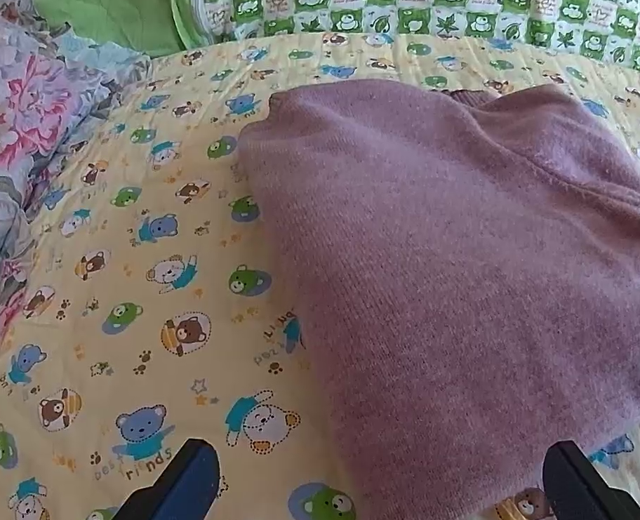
Input: What's the z-distance of the bear-print sheet at (60,344) from the camera (cm)? Roughly is fine. Use a full sentence.
Output: The range from the camera to the bear-print sheet at (60,344) is 24 centimeters.
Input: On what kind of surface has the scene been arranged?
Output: A yellow sheet with cartoon animals
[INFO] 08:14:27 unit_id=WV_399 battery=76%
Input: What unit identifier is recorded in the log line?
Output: The recorded unit identifier is WV_399.
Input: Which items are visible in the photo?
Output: Knit garment, printed sheet, floral cloth, green fabrics, gripper tips
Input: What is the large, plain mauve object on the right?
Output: It is a knitted garment that appears to be folded.
